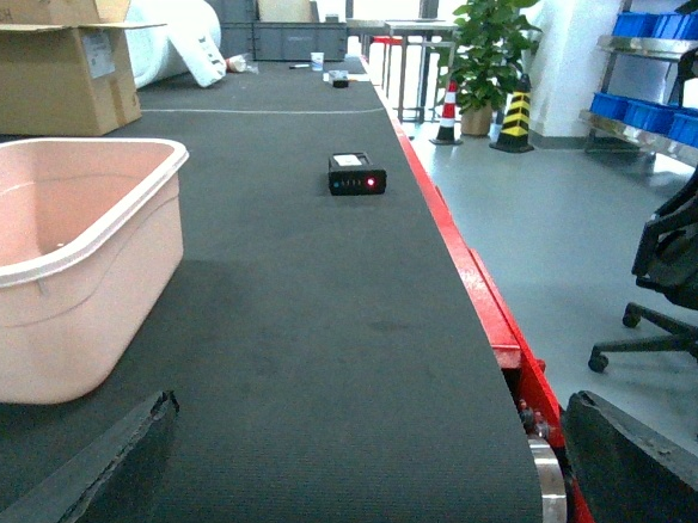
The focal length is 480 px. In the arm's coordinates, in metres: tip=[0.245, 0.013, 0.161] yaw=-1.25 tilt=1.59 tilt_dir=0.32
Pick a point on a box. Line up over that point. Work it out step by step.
Box: at (42, 275)
Spot straight below the gripper: below the picture
Offset right in the picture ≈ -0.194 m
Offset up in the picture ≈ 0.195 m
Picture right, in the arm's axes = (cos(yaw), sin(yaw)) = (cos(-1.25), sin(-1.25)) = (0.315, -0.949)
Picture up, in the arm's axes = (-sin(yaw), cos(yaw)) = (0.949, 0.315)
Move = offset right × picture right + offset up × picture up = -0.194 × (0.315, -0.949) + 0.195 × (0.949, 0.315) = (0.124, 0.246) m
Target = tip + move = (0.245, 0.013) + (0.124, 0.246) = (0.369, 0.259) m
Length of the move = √(0.124² + 0.246²) = 0.275 m
Lined up to begin with (within 0.02 m)? 0.275 ≥ 0.02, so no
